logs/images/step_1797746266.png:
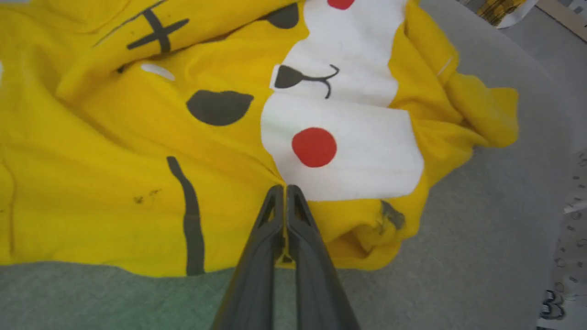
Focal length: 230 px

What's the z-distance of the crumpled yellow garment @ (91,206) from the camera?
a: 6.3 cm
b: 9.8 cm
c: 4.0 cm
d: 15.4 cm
b: 9.8 cm

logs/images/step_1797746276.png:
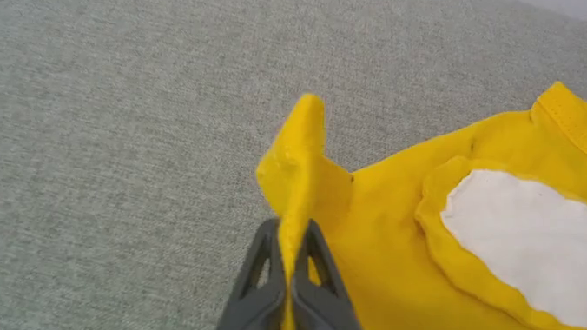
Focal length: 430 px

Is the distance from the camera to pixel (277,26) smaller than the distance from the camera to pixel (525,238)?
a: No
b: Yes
a: No

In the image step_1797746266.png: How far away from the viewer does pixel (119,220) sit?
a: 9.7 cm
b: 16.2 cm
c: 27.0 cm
a: 9.7 cm

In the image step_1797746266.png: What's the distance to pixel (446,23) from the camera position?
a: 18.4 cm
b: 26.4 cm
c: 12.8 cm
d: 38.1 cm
b: 26.4 cm

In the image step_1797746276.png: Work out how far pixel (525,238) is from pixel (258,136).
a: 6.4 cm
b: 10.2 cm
b: 10.2 cm

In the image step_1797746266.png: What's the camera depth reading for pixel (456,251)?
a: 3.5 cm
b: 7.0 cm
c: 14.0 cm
c: 14.0 cm

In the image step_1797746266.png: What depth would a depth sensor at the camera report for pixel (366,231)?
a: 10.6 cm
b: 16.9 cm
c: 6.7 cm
a: 10.6 cm

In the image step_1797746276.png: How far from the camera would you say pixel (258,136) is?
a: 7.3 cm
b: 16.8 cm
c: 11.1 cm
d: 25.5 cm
b: 16.8 cm

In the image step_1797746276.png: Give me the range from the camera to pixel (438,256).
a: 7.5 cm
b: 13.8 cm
b: 13.8 cm

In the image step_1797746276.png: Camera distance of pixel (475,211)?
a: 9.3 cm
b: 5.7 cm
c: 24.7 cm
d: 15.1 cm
d: 15.1 cm

